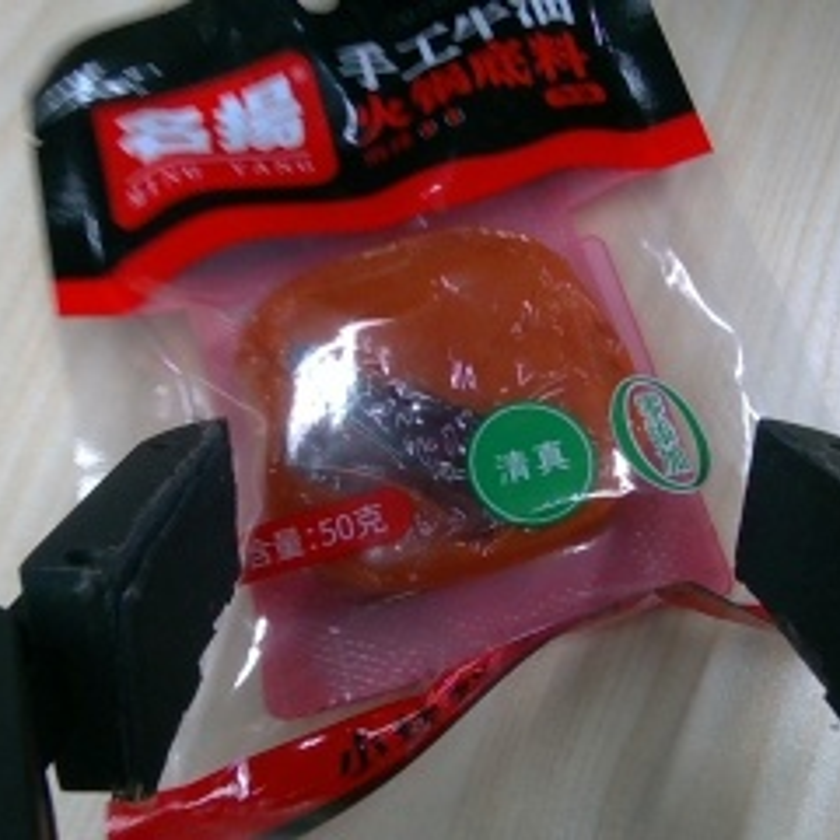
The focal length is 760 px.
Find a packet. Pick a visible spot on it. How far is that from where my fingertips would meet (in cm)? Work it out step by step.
Where the fingertips would meet: at (488, 470), depth ≈ 11.4 cm
Packet: at (323, 173), depth ≈ 13.3 cm
Ahead = object depth - fingertip depth = 13.3 - 11.4 = 1.9 cm
Right of the fingertips ≈ -2.7 cm
Down from the fingertips ≈ -5.1 cm
Straight-line distance = √(ahead² + right² + down²) = √(1.9² + (-2.7)² + (-5.1)²) = 6.1 cm
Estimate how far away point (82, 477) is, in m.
0.135
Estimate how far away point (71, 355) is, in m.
0.143
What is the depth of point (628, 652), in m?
0.117
